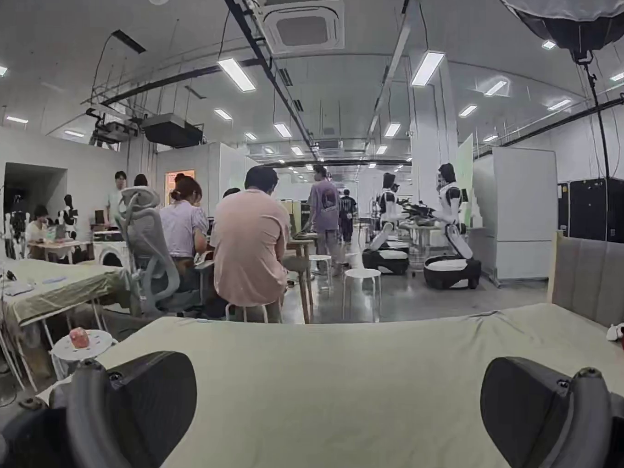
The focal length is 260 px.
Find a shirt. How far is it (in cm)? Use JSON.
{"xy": [252, 226], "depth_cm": 135.1}
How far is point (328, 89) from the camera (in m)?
6.909
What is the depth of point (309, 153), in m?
8.362
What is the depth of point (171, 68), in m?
4.684
